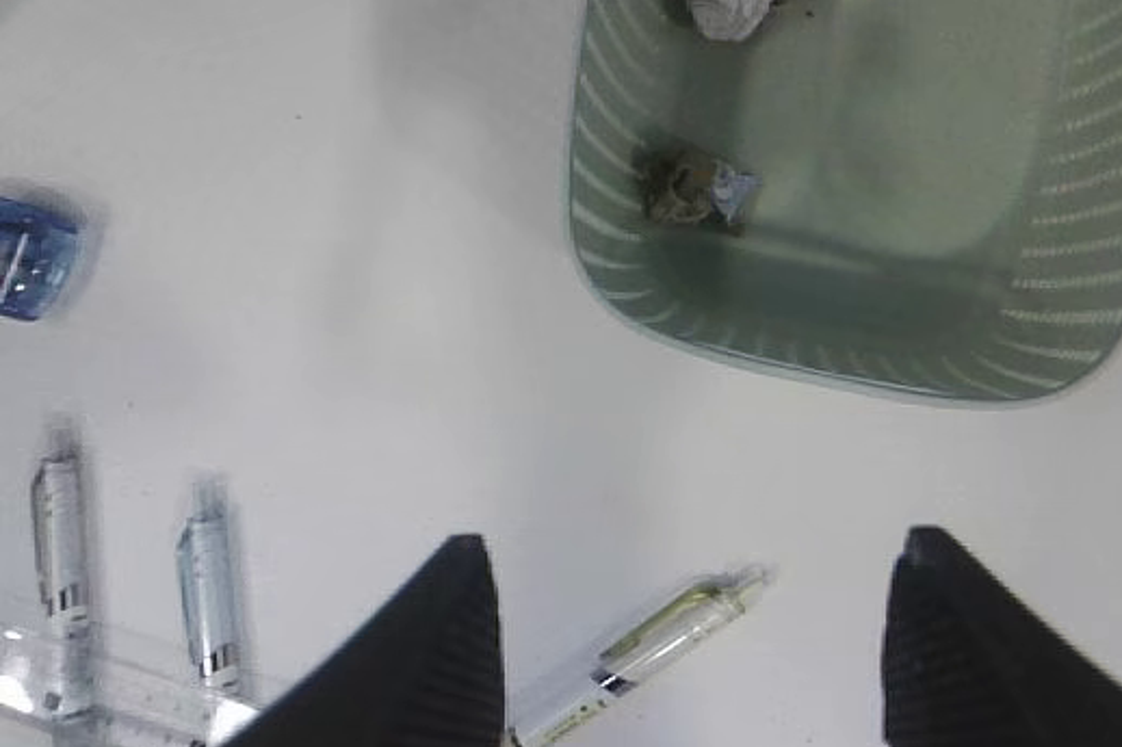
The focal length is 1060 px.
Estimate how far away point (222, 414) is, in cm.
36.0
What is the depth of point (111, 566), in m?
0.359
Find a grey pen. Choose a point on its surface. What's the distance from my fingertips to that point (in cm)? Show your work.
Where the fingertips would meet: at (687, 561), depth ~ 12.1 cm
Grey pen: at (204, 542), depth ~ 35.0 cm
Forward = object depth - fingertip depth = 35.0 - 12.1 = 22.9 cm
Right of the fingertips ~ -16.0 cm
Down from the fingertips ~ 4.1 cm
Total distance = sqrt(forward**2 + right**2 + down**2) = sqrt(22.9**2 + (-16.0)**2 + 4.1**2) = 28.2 cm
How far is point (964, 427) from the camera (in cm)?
35.1
